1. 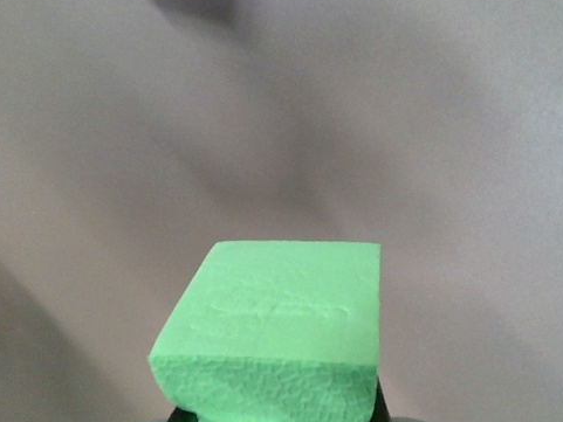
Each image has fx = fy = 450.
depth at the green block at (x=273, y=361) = 106 mm.
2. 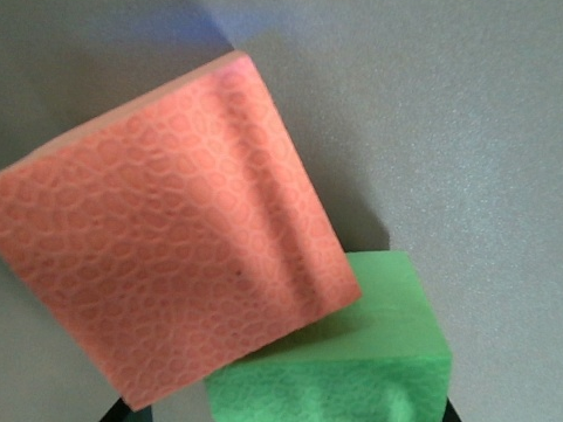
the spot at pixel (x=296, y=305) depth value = 102 mm.
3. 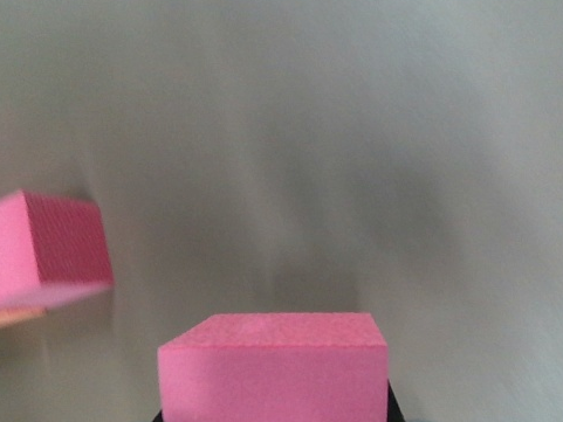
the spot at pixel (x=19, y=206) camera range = 277 mm.
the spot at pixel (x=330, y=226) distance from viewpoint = 265 mm.
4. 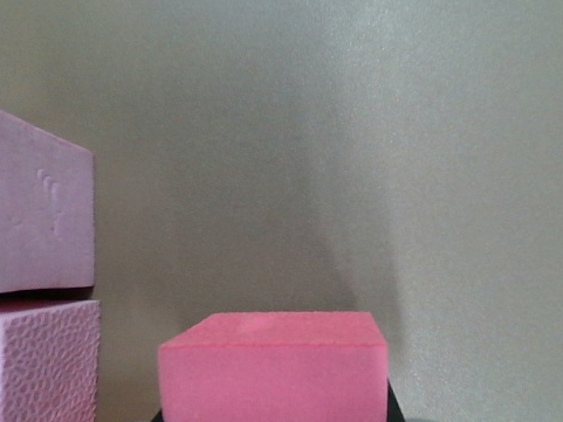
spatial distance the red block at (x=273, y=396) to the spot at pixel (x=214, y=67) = 149 mm.
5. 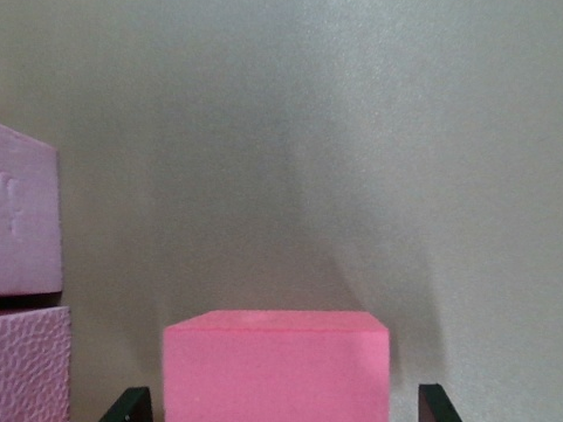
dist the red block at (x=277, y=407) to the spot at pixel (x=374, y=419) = 26 mm.
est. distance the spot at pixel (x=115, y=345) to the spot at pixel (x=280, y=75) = 129 mm.
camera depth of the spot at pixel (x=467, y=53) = 186 mm.
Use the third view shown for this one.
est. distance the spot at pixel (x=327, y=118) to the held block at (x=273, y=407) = 195 mm.
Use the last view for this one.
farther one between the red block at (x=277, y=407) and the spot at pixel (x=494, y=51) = The spot at pixel (x=494, y=51).
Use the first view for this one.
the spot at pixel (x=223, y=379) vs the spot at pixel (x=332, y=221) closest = The spot at pixel (x=223, y=379).
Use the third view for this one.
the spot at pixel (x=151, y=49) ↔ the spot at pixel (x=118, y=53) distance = 30 mm.
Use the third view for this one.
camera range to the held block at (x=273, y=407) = 114 mm.
